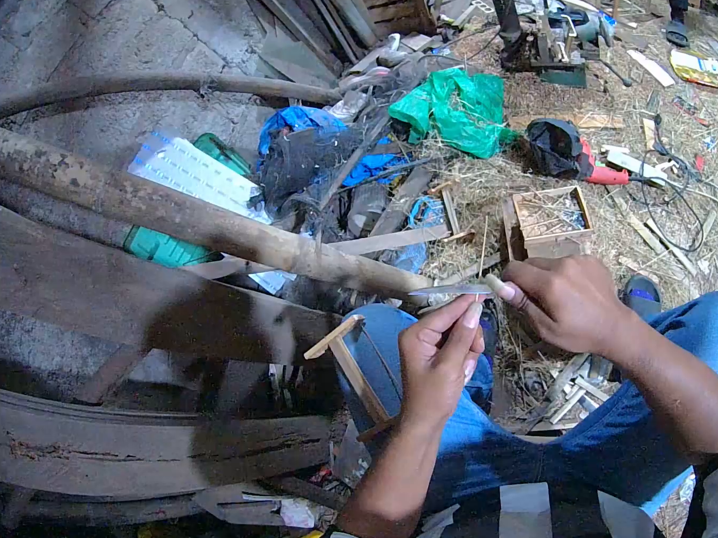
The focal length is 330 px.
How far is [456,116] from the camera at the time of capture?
843 millimetres

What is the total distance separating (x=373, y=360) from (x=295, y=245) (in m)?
0.330

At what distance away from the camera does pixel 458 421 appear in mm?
422

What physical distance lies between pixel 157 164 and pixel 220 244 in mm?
546

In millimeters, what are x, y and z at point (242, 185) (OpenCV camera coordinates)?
(-380, -263, 982)

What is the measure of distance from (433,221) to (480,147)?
257 millimetres

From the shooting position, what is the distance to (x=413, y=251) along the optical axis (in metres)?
0.941

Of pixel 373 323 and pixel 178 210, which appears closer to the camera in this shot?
pixel 373 323

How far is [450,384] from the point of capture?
263 mm

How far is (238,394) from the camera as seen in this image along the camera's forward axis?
831mm

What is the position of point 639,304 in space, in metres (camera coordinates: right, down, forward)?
(0.684, 0.086, 0.586)

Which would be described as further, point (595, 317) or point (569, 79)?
point (569, 79)

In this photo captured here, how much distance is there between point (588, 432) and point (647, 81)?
1.225 meters

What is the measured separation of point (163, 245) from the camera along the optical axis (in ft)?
2.982

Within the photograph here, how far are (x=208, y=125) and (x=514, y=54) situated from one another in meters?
1.082

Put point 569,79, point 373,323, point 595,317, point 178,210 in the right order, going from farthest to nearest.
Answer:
point 569,79, point 178,210, point 373,323, point 595,317

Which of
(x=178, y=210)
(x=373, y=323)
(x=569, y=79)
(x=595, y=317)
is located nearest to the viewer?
(x=595, y=317)

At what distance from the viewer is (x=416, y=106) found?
86.9 centimetres

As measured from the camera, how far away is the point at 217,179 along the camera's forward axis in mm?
953

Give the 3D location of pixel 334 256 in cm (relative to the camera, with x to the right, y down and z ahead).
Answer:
(-5.4, -2.7, 71.0)

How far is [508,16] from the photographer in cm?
72.8

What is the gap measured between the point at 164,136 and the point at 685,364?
1250 millimetres
